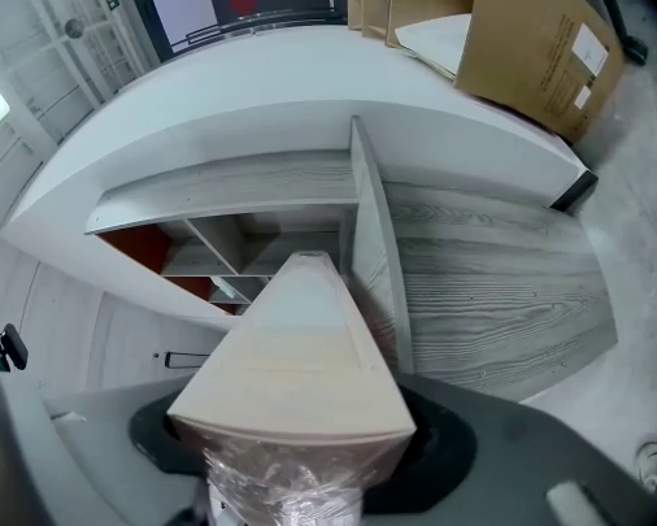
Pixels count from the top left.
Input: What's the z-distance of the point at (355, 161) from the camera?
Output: 27.5 cm
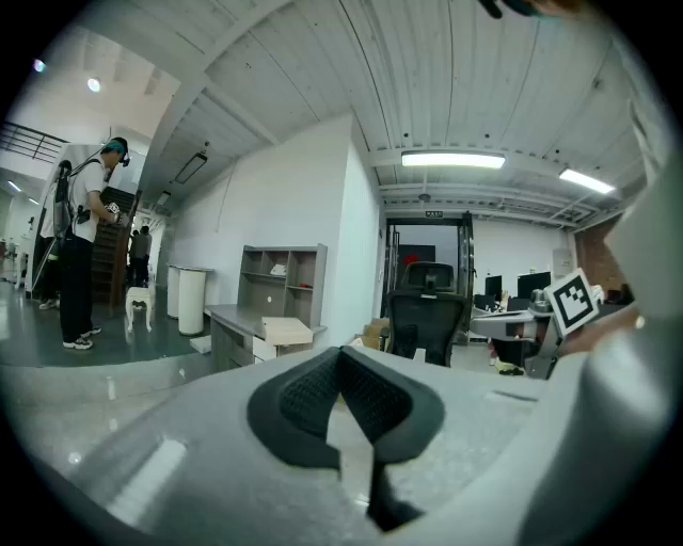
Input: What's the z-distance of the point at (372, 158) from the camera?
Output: 194.7 cm
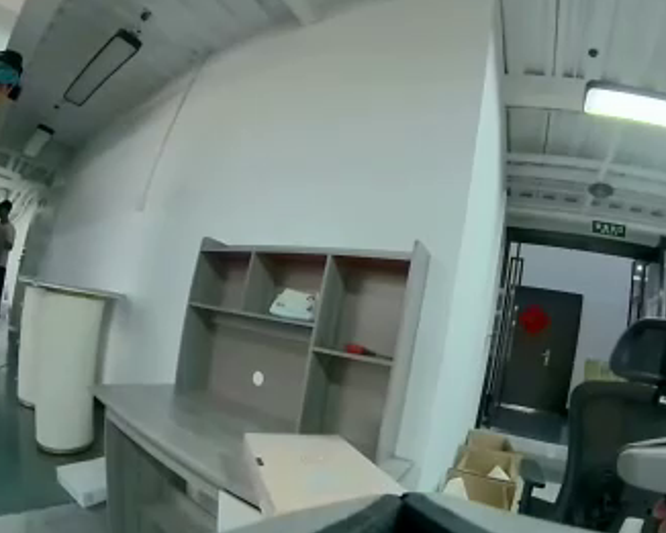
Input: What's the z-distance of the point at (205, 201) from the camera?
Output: 154.1 cm
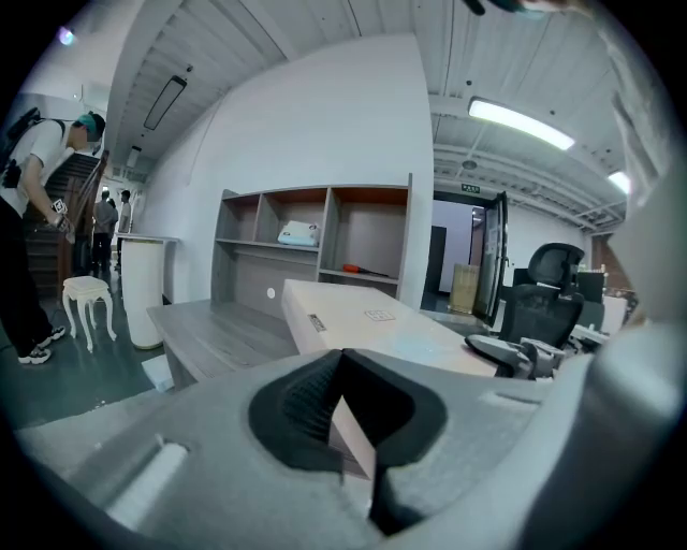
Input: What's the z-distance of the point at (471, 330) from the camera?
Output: 240.4 cm
